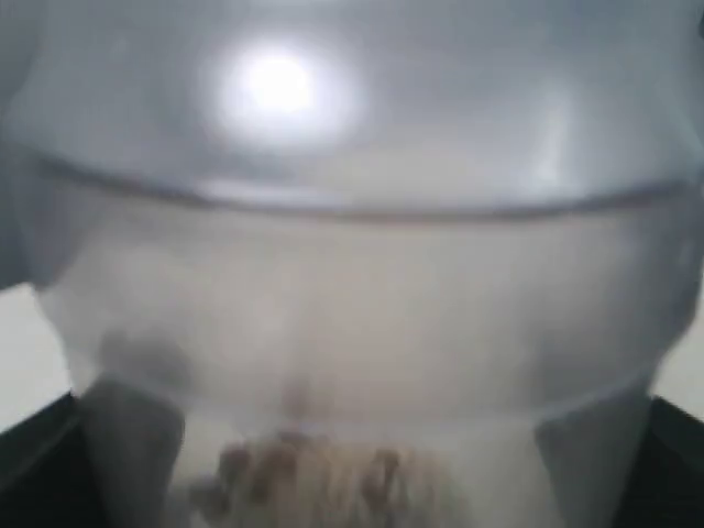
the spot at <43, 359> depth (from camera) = 41.1 centimetres
